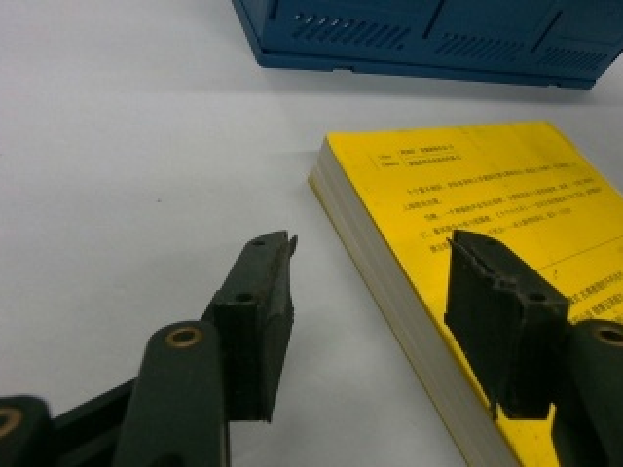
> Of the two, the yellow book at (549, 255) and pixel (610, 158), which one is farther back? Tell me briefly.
The more distant is pixel (610, 158).
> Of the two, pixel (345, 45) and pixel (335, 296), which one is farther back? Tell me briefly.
The more distant is pixel (345, 45).
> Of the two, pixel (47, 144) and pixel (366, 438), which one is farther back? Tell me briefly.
The more distant is pixel (47, 144).
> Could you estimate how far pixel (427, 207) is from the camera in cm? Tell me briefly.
Depth: 14.0 centimetres.
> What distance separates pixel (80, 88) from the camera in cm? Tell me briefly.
It's about 15.9 centimetres away.
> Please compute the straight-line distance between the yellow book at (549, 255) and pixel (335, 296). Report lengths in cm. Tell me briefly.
It comes to 7.8 centimetres.
